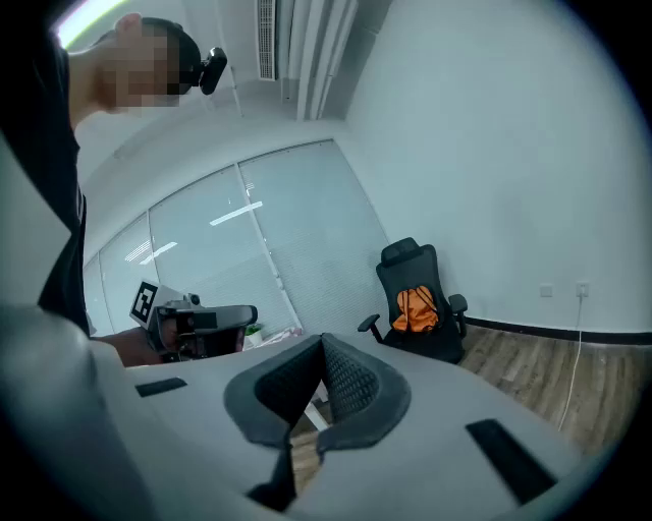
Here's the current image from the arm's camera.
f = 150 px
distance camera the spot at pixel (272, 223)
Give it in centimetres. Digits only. 131.0
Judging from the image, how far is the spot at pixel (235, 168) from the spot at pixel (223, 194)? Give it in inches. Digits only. 12.5
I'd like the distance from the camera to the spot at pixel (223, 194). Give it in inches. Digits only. 49.9
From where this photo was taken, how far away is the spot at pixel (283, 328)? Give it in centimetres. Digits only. 119.3
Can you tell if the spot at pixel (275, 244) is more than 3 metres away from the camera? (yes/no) no
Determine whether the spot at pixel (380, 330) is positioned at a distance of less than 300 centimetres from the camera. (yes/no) yes
